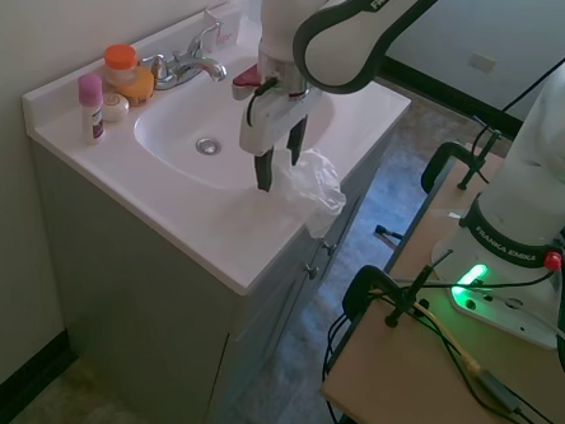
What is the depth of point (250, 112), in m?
0.665
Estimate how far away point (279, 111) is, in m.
0.709
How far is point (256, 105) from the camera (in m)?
0.668
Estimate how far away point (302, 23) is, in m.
0.639
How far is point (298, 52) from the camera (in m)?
0.581
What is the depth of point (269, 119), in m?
0.682
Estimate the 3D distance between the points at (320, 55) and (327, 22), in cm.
3.6
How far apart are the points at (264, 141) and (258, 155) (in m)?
0.064
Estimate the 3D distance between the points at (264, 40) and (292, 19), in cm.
6.0
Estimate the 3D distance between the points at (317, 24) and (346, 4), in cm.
3.7
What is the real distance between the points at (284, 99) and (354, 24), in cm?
19.2
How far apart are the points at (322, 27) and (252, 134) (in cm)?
19.3
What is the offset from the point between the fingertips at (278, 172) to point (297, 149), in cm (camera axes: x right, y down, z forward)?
3.3, -3.8, 0.7
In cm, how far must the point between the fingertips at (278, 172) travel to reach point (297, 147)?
5.3
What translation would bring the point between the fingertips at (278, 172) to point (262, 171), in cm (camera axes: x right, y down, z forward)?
-2.9, -0.5, -5.6
